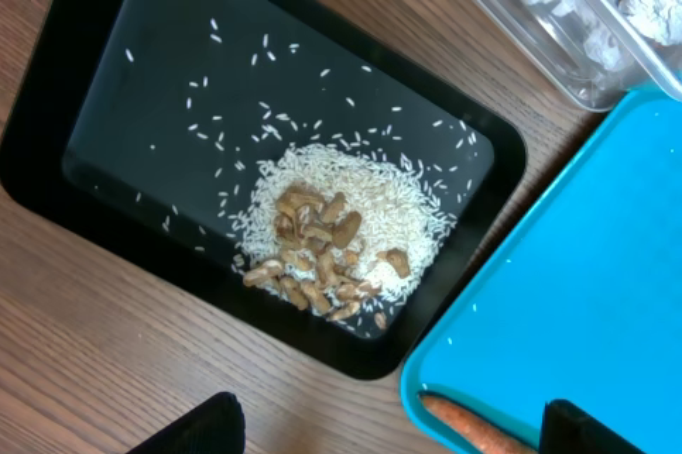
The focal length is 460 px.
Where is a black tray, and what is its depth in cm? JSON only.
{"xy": [105, 161], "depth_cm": 30.2}
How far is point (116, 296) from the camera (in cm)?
32.8
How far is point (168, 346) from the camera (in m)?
0.339
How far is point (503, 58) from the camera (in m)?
0.287
